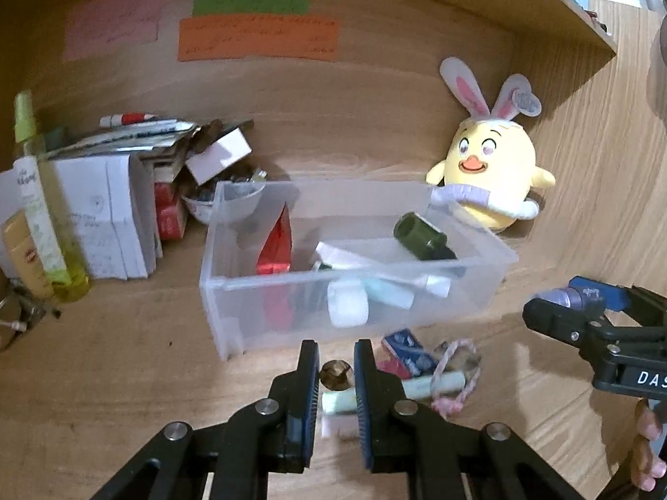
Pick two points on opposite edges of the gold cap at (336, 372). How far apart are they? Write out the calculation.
Physical span ≈ 1.3 cm
Endpoints: (336, 359), (336, 391)
Span in the image = 391 − 359 = 32 px
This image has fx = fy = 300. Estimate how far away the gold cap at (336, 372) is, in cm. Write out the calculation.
Depth = focal length × physical span ÷ span in the image = 300 × 1.3 ÷ 32 = 12.2 cm
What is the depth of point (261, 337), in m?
0.21
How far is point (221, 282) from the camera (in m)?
0.17
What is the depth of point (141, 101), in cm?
27.9
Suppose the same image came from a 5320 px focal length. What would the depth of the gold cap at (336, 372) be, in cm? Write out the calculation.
Depth = focal length × physical span ÷ span in the image = 5320 × 1.3 ÷ 32 = 216.1 cm
